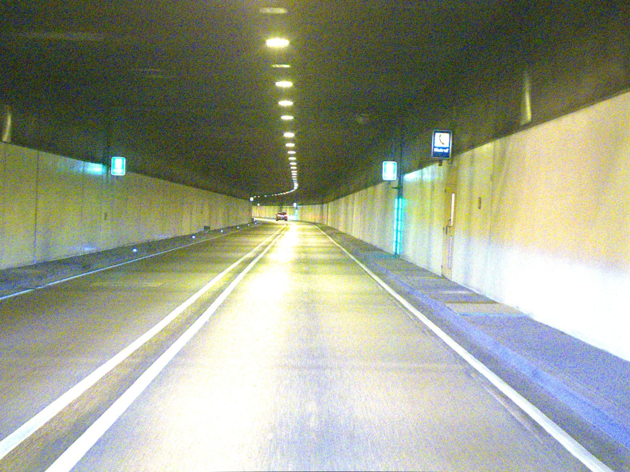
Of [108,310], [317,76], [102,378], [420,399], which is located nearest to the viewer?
[420,399]

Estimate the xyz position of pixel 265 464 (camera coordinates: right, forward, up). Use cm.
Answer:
(-30, 826, -139)

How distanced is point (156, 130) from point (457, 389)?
4288cm

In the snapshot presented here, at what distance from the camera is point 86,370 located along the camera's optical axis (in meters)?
12.8

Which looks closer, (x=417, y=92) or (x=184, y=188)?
(x=417, y=92)

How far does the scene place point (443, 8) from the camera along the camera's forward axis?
22.4 m

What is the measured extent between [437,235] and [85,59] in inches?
393

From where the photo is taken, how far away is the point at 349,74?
33060mm

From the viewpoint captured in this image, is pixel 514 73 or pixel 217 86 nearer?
pixel 514 73

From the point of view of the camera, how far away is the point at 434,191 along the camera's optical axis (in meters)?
36.0

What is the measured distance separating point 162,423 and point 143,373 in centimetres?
299

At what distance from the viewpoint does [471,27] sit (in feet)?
80.3

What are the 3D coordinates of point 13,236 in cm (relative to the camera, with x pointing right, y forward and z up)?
(-640, 2870, -1)

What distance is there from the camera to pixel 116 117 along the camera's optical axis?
4288cm

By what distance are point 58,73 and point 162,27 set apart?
8610mm

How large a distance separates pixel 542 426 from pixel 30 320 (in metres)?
10.4

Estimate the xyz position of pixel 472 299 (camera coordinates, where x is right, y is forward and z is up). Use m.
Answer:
(2.57, 22.01, -1.03)

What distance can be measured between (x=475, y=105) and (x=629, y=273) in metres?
14.3

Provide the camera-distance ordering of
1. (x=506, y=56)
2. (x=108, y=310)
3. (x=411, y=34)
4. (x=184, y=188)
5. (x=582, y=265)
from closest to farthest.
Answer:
(x=582, y=265), (x=108, y=310), (x=506, y=56), (x=411, y=34), (x=184, y=188)

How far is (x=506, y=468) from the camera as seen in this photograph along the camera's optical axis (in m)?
8.22

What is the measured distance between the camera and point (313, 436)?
360 inches

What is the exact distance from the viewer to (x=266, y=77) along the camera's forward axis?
110 ft

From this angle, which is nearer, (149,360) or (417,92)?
(149,360)
